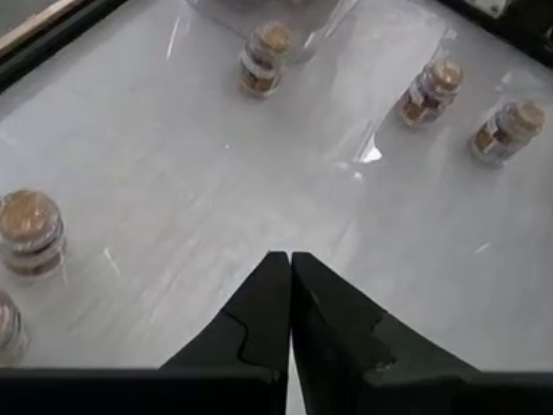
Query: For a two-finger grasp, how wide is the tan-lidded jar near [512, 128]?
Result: ~41 mm
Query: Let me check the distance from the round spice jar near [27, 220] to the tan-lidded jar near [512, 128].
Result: ~411 mm
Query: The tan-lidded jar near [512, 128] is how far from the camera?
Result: ~434 mm
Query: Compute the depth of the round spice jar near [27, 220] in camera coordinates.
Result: ~265 mm
